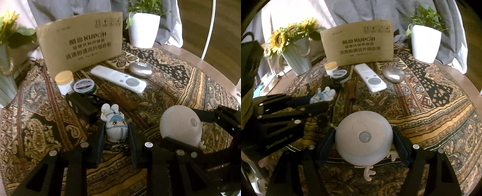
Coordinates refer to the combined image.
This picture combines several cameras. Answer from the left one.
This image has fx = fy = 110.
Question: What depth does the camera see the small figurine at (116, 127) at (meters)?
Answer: Approximately 0.110 meters.

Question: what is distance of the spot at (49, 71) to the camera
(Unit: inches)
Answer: 8.1 inches or so.

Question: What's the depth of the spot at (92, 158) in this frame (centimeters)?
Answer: 6.8 centimeters, roughly.

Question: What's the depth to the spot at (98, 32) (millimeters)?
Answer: Its depth is about 228 millimeters.

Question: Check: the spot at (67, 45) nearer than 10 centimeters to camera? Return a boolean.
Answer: False

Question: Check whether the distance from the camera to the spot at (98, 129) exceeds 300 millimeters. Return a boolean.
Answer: False

